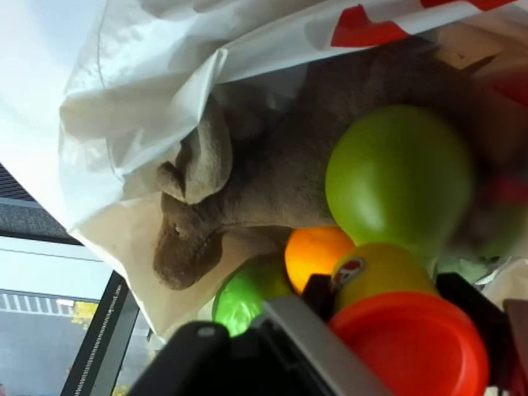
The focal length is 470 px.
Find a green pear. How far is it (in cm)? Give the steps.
Location: (399, 174)
Opposite edges: (333, 149), (463, 213)
Apparent size = √((463 - 333)² + (213 - 149)²) = 145 px
Actual size ≈ 6.3 cm
Distance from the camera = focal length × actual size / apparent size = 470 × 6.3 / 145 = 20.4 cm
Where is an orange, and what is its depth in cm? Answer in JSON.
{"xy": [318, 253], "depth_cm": 26.8}
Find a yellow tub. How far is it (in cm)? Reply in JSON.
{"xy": [401, 333], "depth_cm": 12.3}
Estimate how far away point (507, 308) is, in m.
0.13
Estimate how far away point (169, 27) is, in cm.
20.0
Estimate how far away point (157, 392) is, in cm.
9.4
